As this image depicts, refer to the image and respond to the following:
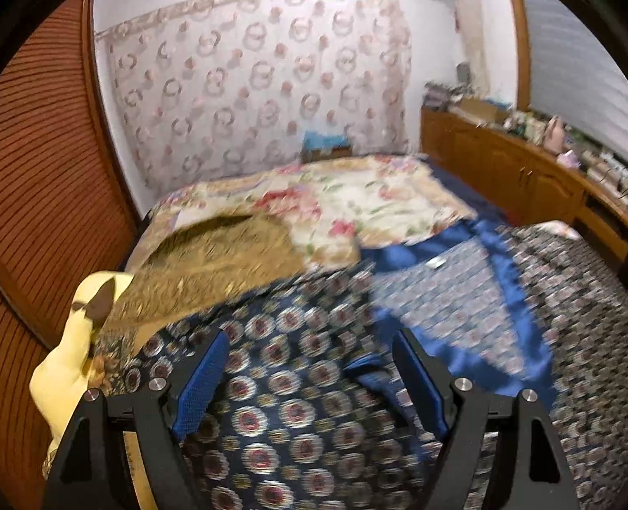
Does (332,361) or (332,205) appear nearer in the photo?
(332,361)

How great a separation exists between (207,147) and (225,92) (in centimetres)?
42.7

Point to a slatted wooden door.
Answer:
(48, 164)

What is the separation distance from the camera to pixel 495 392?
13.5 centimetres

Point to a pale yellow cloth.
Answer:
(68, 354)

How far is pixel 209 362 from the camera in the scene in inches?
3.37

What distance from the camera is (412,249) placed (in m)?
0.262

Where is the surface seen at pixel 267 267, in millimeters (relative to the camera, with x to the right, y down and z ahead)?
(-34, 9, 186)

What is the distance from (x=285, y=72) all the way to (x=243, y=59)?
31.2 centimetres

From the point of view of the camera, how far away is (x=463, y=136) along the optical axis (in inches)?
55.13

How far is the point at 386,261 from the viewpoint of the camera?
0.797 ft

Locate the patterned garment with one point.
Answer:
[283,404]

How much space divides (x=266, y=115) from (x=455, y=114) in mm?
1340

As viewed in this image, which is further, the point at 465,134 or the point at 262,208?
the point at 465,134

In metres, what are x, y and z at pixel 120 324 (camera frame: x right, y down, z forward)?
(-0.153, 0.053, 0.152)

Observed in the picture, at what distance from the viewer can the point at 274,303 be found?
0.150 meters

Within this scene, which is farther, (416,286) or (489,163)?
(489,163)

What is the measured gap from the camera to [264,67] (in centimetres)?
136.3

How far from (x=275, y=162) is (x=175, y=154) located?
763 millimetres

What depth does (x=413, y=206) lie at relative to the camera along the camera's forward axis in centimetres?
79.0

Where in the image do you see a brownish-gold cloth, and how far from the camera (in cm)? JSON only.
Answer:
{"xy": [217, 259], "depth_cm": 19.5}
